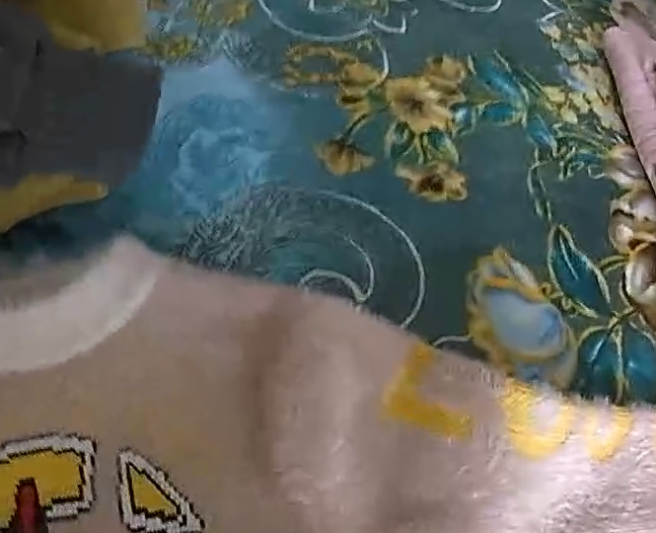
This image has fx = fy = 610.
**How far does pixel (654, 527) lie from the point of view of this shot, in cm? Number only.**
31.2

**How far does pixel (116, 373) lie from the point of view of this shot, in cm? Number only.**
27.6

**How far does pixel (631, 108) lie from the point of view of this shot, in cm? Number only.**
40.0

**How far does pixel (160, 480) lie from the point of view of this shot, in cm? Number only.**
26.3

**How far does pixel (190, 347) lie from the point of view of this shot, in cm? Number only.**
28.6

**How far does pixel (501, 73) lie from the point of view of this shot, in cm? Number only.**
40.3

